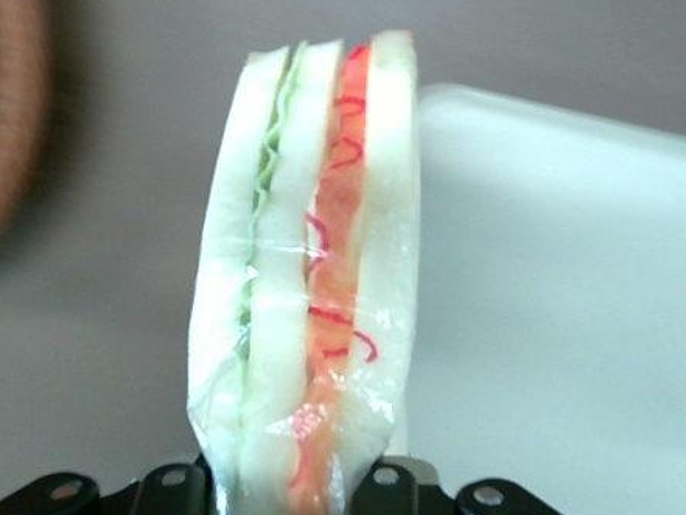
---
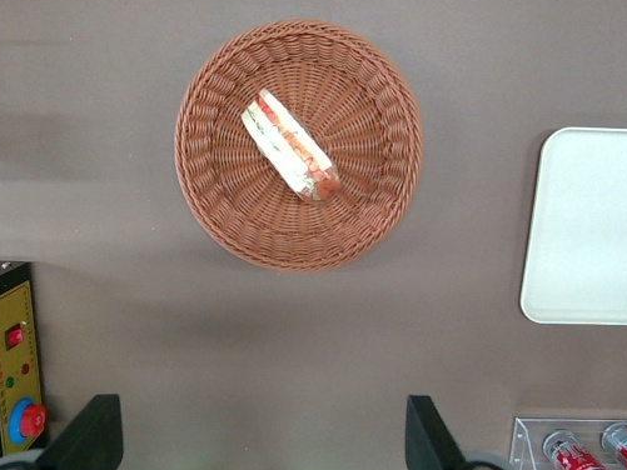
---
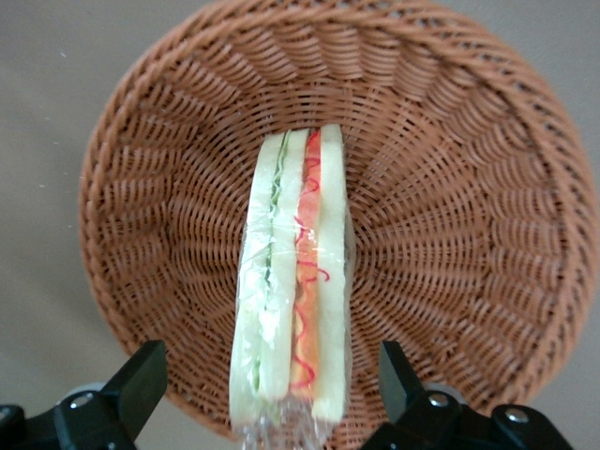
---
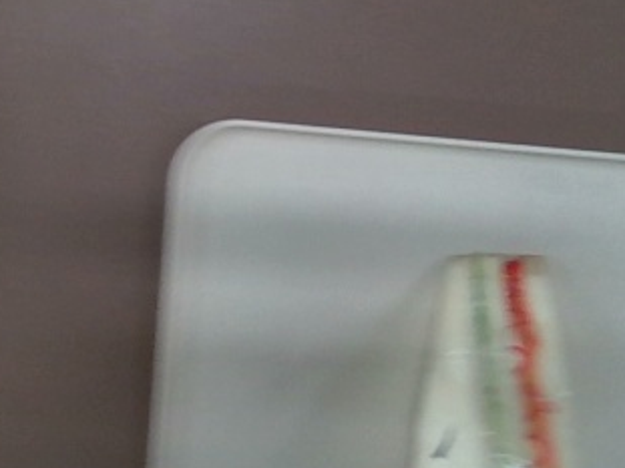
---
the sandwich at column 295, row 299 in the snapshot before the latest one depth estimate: 16cm.
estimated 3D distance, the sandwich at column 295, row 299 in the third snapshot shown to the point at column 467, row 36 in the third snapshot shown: 14cm.
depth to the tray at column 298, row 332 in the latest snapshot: 44cm.
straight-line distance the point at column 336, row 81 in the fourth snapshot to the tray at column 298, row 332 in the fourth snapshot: 14cm.
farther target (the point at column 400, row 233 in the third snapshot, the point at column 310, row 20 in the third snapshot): The point at column 400, row 233 in the third snapshot.
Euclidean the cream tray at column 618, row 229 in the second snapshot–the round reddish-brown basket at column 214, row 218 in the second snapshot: 54cm.
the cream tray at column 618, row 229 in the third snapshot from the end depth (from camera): 66cm.
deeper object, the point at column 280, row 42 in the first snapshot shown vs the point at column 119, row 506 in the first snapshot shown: The point at column 280, row 42 in the first snapshot shown.
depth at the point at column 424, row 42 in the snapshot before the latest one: 16cm.
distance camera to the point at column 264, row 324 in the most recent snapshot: 43cm.
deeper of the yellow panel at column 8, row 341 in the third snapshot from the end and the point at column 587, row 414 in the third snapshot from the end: The point at column 587, row 414 in the third snapshot from the end.
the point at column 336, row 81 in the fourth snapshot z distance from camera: 41cm.
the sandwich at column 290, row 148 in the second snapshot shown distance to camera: 53cm.
